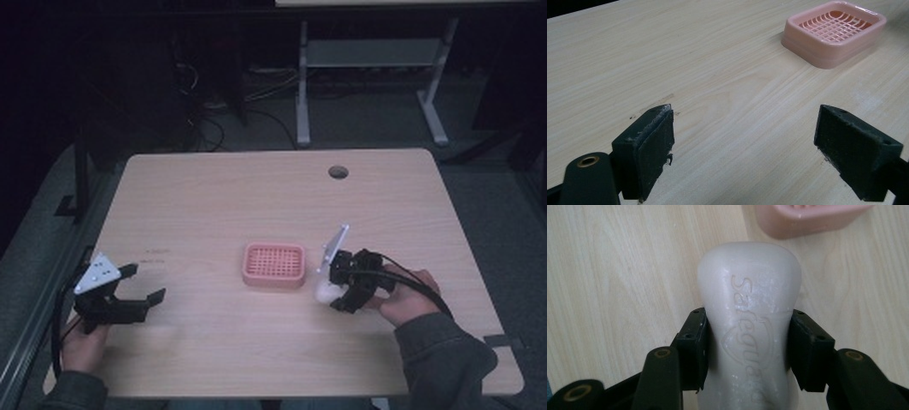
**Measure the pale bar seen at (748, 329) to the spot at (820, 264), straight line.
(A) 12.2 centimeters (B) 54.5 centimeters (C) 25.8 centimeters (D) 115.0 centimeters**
(A) 12.2 centimeters

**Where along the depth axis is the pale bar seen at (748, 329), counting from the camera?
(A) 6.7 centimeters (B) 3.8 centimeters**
(A) 6.7 centimeters

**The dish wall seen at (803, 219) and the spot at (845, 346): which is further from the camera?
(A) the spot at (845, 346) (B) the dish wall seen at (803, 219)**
(A) the spot at (845, 346)

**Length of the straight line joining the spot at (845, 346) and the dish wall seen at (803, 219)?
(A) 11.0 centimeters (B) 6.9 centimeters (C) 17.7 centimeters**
(A) 11.0 centimeters

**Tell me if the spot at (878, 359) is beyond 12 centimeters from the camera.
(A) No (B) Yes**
(B) Yes

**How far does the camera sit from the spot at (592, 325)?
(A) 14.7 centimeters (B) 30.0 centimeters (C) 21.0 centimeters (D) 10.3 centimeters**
(A) 14.7 centimeters

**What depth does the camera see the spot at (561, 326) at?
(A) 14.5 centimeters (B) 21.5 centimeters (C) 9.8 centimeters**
(A) 14.5 centimeters

